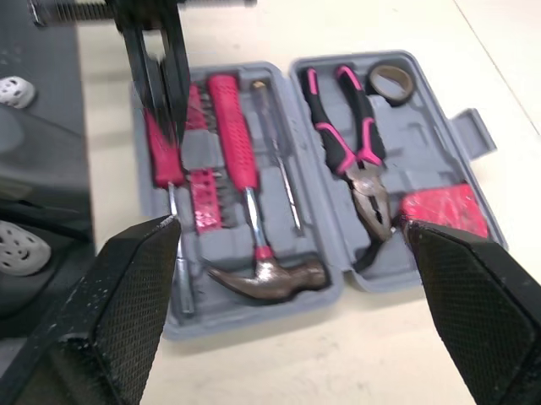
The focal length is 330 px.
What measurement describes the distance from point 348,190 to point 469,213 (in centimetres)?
9.0

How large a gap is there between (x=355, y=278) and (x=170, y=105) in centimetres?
16.2

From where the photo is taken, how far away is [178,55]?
0.196 m

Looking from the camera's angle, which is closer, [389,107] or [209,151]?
[209,151]

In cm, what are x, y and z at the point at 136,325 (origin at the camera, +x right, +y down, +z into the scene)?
(-2.8, 2.5, 6.8)

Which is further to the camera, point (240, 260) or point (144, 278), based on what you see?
point (240, 260)

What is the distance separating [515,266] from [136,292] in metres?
0.078

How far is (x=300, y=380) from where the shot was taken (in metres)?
0.207

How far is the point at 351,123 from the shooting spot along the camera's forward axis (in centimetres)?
27.3

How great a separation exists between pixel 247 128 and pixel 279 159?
0.037 meters

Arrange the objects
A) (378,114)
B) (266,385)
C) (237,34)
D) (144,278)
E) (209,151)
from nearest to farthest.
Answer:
(144,278) → (266,385) → (209,151) → (378,114) → (237,34)

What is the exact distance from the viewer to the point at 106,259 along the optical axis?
2.68 inches

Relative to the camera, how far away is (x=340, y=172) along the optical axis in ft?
0.828

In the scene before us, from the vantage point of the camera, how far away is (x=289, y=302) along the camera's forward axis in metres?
0.210

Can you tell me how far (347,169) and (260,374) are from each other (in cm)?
15.4

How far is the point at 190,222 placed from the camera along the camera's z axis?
0.741ft

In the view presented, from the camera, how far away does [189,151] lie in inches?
9.50

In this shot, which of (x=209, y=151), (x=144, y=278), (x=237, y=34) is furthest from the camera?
(x=237, y=34)

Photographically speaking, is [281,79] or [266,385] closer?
[266,385]

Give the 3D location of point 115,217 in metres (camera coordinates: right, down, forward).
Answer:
(-0.111, 0.009, 0.233)

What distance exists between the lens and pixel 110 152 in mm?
251

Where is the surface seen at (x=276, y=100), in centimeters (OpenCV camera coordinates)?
(0.3, -8.4, 26.6)

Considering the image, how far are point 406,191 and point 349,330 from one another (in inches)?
4.39
